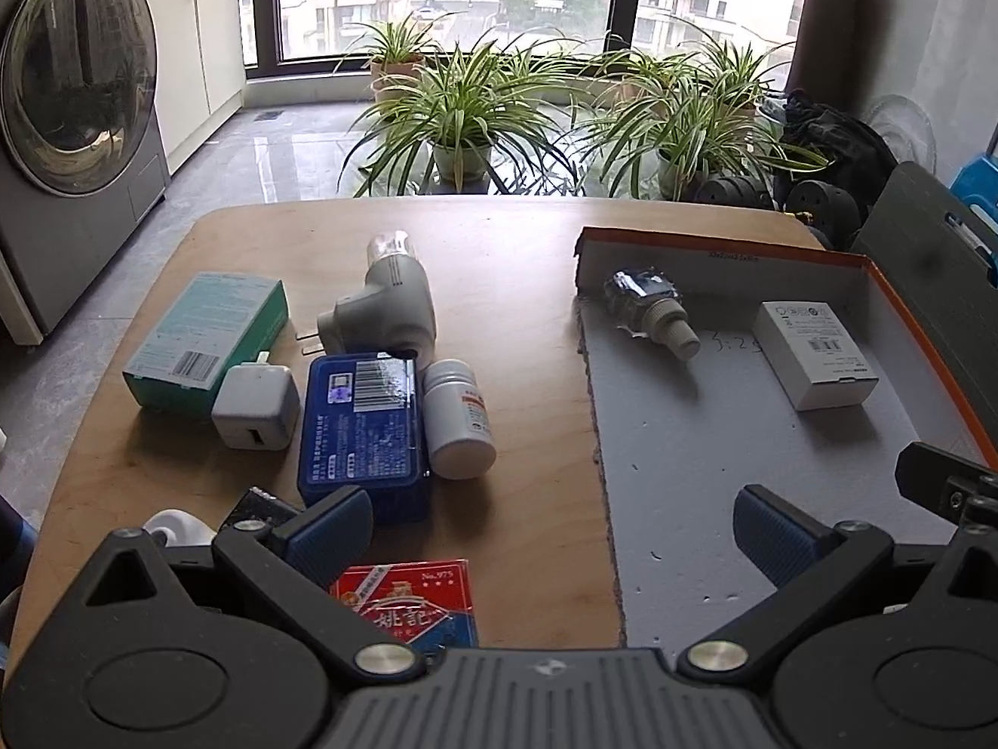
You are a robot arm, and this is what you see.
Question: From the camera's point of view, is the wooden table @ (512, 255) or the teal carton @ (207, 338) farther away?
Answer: the wooden table

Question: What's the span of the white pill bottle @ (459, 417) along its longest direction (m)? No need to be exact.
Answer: around 0.06m

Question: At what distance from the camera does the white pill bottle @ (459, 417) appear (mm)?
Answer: around 255mm

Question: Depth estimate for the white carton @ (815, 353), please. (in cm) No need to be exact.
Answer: around 32cm

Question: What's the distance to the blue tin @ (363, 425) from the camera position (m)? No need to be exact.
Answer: around 0.24m

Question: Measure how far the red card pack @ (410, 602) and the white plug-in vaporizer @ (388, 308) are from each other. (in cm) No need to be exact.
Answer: around 15cm

